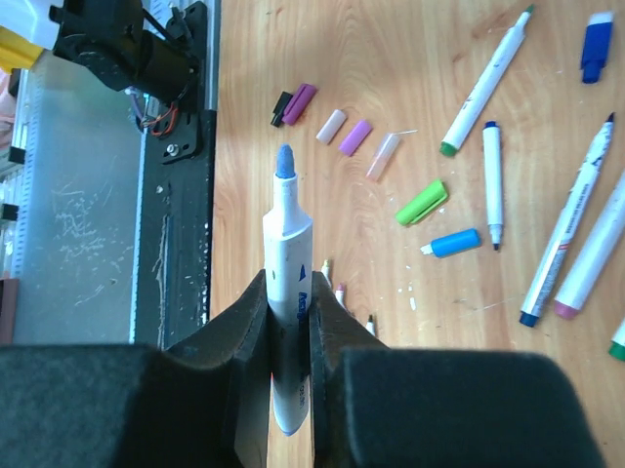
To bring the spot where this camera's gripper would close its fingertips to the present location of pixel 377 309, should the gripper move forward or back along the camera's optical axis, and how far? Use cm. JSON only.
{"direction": "forward", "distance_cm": 14.0}

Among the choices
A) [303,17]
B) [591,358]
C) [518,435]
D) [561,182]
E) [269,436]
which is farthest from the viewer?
[303,17]

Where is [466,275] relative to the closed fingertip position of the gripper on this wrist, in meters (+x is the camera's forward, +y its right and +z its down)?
(0.109, 0.113, 0.010)

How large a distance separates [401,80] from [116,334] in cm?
43.3

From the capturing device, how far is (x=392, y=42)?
0.316 metres

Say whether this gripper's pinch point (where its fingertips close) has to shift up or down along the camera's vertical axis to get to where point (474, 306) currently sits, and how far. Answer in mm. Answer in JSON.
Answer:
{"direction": "down", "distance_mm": 31}

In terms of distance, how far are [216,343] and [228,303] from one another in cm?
30.6

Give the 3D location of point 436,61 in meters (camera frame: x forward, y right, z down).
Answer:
(0.292, 0.098, -0.131)

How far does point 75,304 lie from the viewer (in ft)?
1.744

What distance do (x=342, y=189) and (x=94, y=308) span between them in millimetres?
389

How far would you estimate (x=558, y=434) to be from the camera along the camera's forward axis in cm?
2.9

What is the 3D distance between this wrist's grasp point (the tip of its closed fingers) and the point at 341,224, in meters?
0.173

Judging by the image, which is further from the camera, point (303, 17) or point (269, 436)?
point (303, 17)

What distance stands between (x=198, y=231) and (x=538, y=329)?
0.324 m

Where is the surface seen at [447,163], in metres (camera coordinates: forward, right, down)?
(0.276, 0.100, -0.050)

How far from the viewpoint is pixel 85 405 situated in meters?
0.031

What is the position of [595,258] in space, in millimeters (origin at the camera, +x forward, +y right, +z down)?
(213, 161, 15)

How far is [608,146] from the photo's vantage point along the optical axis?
0.223 m

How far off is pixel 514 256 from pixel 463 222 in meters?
0.039

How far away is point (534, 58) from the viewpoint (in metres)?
0.253

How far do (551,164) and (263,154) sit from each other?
0.805 feet

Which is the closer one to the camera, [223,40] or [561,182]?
[561,182]

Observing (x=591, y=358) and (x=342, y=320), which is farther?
(x=591, y=358)

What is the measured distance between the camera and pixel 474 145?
0.267 meters

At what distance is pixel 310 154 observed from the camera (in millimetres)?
346

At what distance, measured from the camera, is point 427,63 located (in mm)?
295

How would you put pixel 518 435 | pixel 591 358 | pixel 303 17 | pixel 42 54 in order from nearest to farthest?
pixel 518 435 < pixel 591 358 < pixel 303 17 < pixel 42 54
